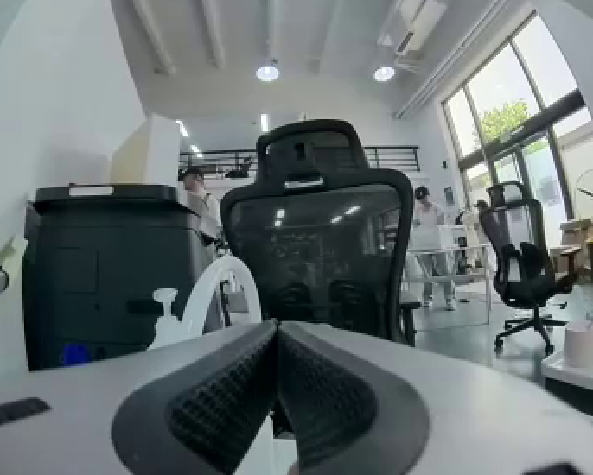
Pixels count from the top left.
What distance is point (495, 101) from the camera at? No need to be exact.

~4.3 meters

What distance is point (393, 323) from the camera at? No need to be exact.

~0.7 meters

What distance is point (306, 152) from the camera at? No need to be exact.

~0.6 meters

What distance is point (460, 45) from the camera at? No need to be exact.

~4.0 meters

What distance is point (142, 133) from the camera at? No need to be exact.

~1.7 meters

